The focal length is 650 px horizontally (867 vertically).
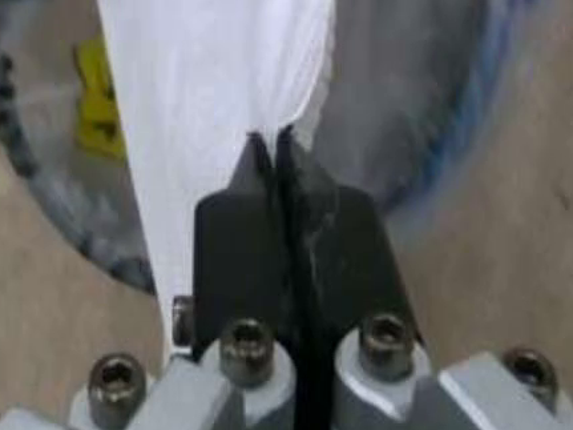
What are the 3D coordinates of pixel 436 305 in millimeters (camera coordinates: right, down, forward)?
(121, 54, 549)

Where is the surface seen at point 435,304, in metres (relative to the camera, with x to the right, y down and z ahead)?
(0.120, 0.053, 0.549)

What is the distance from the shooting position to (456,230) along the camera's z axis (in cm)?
56.0

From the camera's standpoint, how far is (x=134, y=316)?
0.607 m

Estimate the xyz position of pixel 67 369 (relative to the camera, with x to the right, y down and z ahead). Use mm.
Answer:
(-212, 111, 609)

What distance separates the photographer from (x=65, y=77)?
326 mm

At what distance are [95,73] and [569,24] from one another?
0.430 metres

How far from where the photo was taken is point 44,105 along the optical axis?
32.1cm

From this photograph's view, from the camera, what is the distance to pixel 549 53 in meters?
0.579

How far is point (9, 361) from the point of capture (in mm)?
626

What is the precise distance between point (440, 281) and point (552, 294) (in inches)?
3.26

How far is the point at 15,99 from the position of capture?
12.32 inches

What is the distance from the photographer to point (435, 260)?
1.830 ft

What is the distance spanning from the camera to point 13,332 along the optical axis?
633 millimetres
